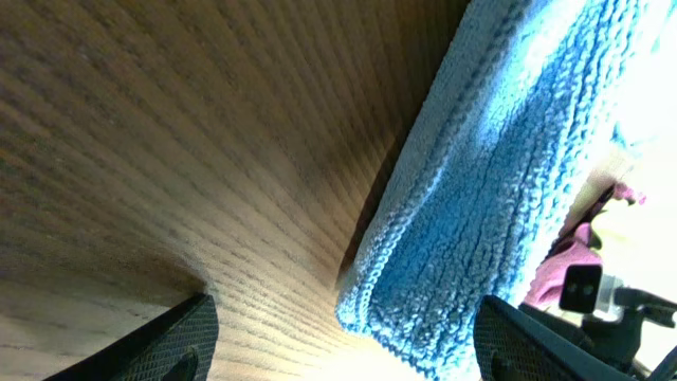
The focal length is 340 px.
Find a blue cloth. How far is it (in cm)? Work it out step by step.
Location: (515, 123)
Opposite edges: (412, 128), (572, 200)
Apparent span = √((572 - 412)² + (200 - 128)²) = 175 px
Actual span ≈ 5.6 cm
Depth = focal length · actual span / apparent span = 340 · 5.6 / 175 = 10.9 cm
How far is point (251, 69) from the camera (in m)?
0.065
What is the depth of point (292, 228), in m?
0.101
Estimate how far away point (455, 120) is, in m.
0.090
